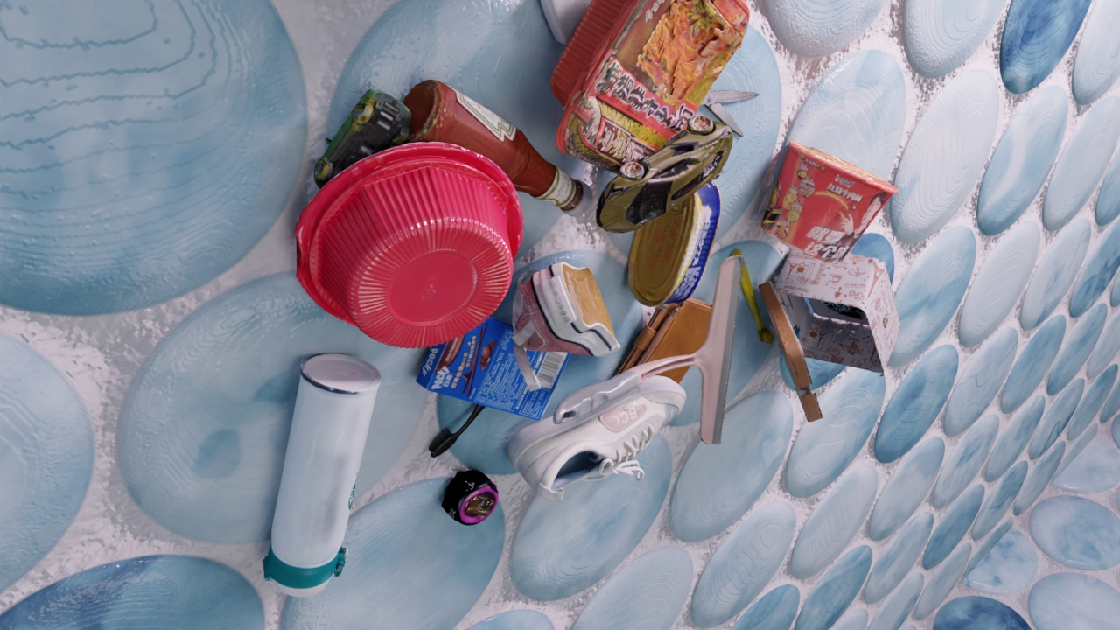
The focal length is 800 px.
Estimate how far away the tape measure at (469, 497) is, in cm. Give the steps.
Edges: (443, 497), (498, 497)
True size parallel to the image plane ≈ 6.0 cm
Apparent size = 498 - 443 = 55 px
Distance from the camera = focal length × true size / apparent size = 800 × 6.0 / 55 = 87.3 cm
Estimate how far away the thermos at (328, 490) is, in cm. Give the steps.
Edges: (343, 353), (297, 596)
True size parallel to the image plane ≈ 21.9 cm
Apparent size = √((343 - 297)² + (596 - 353)²) = 247 px
Distance from the camera = focal length × true size / apparent size = 800 × 21.9 / 247 = 70.9 cm
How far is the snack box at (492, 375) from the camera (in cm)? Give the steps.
Edges: (429, 348), (548, 401)
True size parallel to the image plane ≈ 13.1 cm
Apparent size = √((548 - 429)² + (401 - 348)²) = 130 px
Distance from the camera = focal length × true size / apparent size = 800 × 13.1 / 130 = 80.6 cm
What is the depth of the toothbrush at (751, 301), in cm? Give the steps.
Edges: (733, 250), (768, 344)
True size parallel to the image plane ≈ 13.2 cm
Apparent size = √((768 - 733)² + (344 - 250)²) = 100 px
Distance from the camera = focal length × true size / apparent size = 800 × 13.2 / 100 = 105.6 cm
